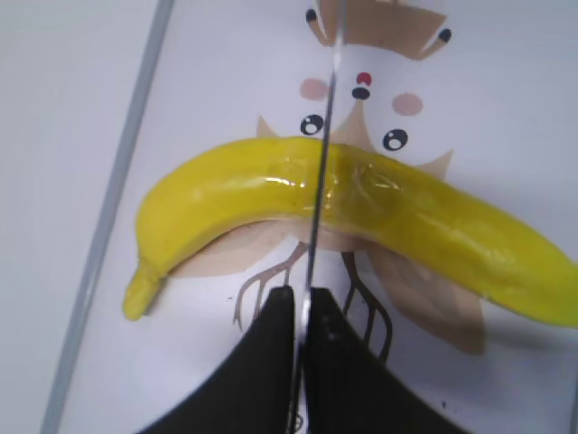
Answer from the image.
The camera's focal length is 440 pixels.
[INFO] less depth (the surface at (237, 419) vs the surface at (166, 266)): The surface at (237, 419).
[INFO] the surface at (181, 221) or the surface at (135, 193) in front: The surface at (181, 221).
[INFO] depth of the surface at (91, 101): 233 mm.
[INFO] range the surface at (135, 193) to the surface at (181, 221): 49 mm.
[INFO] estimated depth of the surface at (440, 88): 204 mm.
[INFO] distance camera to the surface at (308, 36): 218 mm.
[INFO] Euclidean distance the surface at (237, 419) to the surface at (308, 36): 191 mm.
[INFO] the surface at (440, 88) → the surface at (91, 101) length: 175 mm.
